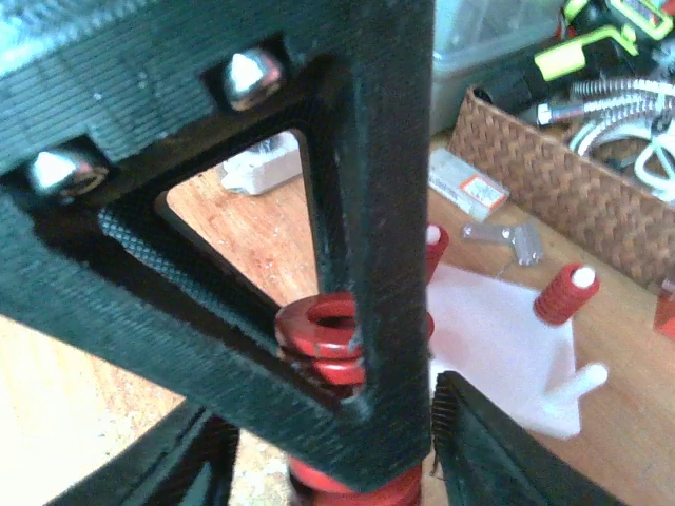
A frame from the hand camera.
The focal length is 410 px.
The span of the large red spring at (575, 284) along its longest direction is 59 mm.
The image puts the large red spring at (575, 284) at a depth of 311 mm.
